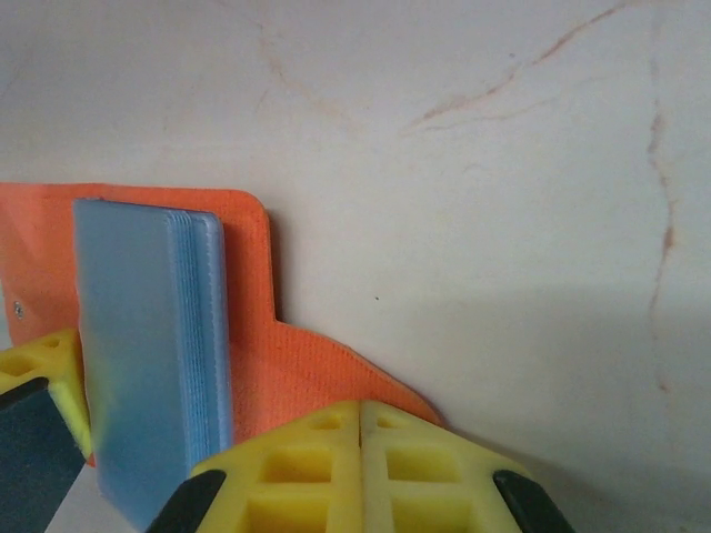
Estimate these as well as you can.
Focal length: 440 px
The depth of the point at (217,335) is 0.098 meters.
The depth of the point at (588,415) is 0.074 meters.
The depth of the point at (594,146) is 0.068 meters.
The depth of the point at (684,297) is 0.065 meters.
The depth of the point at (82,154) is 0.140 meters.
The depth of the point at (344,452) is 0.070 meters.
